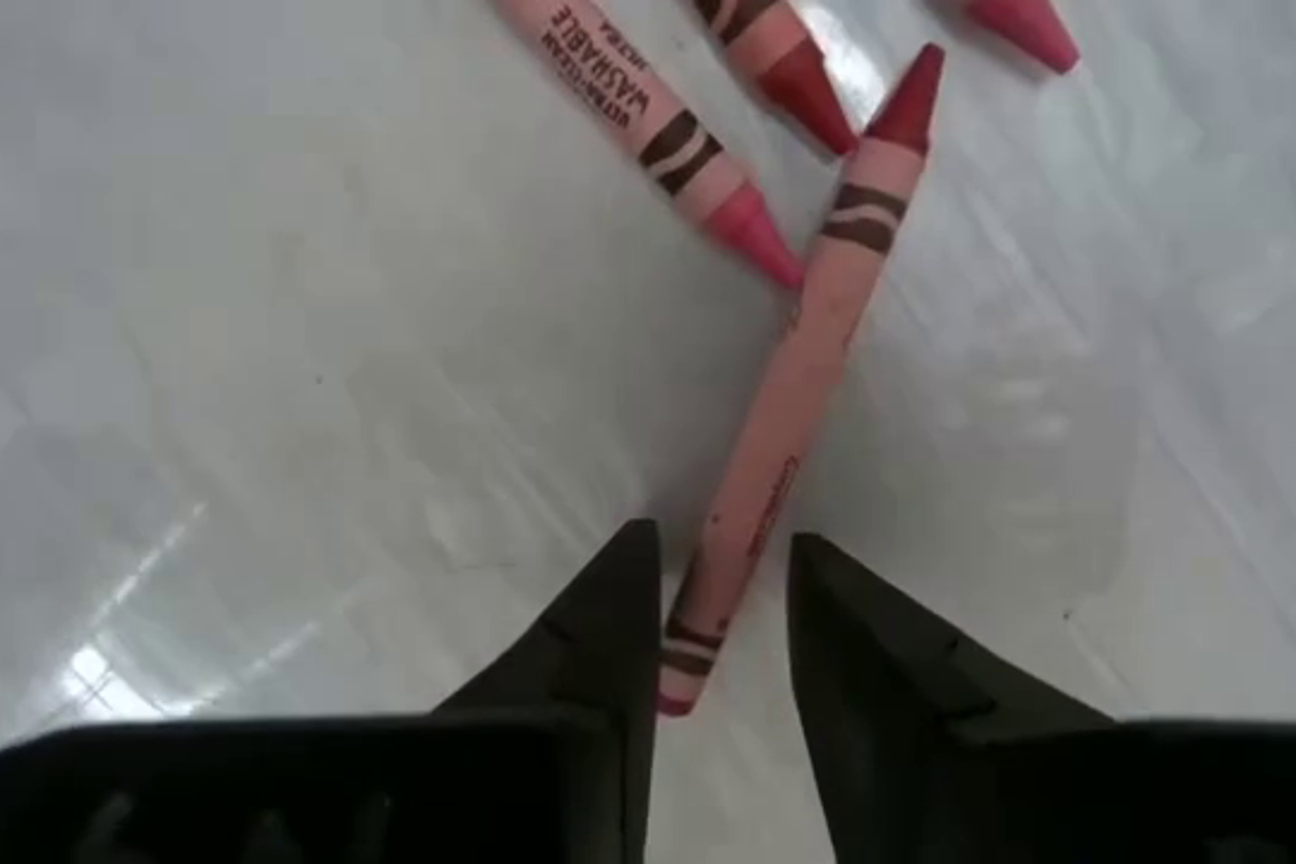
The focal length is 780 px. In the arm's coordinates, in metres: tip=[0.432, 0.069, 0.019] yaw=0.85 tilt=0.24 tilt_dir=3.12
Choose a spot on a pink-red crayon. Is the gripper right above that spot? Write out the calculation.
Pink-red crayon: pixel (855, 241)
Spot straight below the gripper: (732, 567)
Error right in the image ~ 0.015 m
Error up in the image ~ 0.045 m
Image right, in the arm's axes = (cos(yaw), sin(yaw)) = (cos(0.85), sin(0.85)) = (0.660, 0.751)
Image up, in the arm's axes = (-sin(yaw), cos(yaw)) = (-0.751, 0.660)
Move = error right * image right + error up * image up = 0.015 * (0.660, 0.751) + 0.045 * (-0.751, 0.660) = (-0.024, 0.041) m
Target = tip + move = (0.432, 0.069) + (-0.024, 0.041) = (0.408, 0.110) m
Length of the move = sqrt((-0.024)**2 + 0.041**2) = 0.048 m
Lined up (within 0.02 m)? 0.048 >= 0.02, so no
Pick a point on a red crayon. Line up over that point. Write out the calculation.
Red crayon: pixel (615, 75)
Spot straight below the gripper: (732, 567)
Error right in the image ~ -0.016 m
Error up in the image ~ 0.066 m
Image right, in the arm's axes = (cos(yaw), sin(yaw)) = (cos(0.85), sin(0.85)) = (0.660, 0.751)
Image up, in the arm's axes = (-sin(yaw), cos(yaw)) = (-0.751, 0.660)
Move = error right * image right + error up * image up = -0.016 * (0.660, 0.751) + 0.066 * (-0.751, 0.660) = (-0.060, 0.032) m
Target = tip + move = (0.432, 0.069) + (-0.060, 0.032) = (0.372, 0.101) m
Length of the move = sqrt((-0.060)**2 + 0.032**2) = 0.068 m
Lined up already (within 0.02 m)? 0.068 >= 0.02, so no
